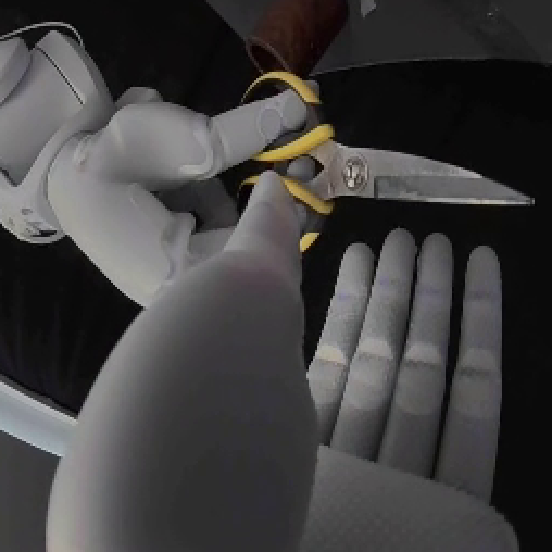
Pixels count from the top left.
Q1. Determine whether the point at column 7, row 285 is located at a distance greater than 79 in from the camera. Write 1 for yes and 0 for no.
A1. 0

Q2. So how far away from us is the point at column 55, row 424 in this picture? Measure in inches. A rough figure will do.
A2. roughly 46 in

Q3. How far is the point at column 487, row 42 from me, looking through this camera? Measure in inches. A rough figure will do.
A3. roughly 7 in

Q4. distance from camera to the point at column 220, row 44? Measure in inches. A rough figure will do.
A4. roughly 41 in

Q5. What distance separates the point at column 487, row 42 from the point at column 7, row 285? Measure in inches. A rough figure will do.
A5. roughly 64 in

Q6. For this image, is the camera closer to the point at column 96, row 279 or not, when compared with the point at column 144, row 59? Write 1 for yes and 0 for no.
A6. 0

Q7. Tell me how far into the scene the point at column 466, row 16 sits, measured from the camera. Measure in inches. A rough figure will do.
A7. roughly 7 in

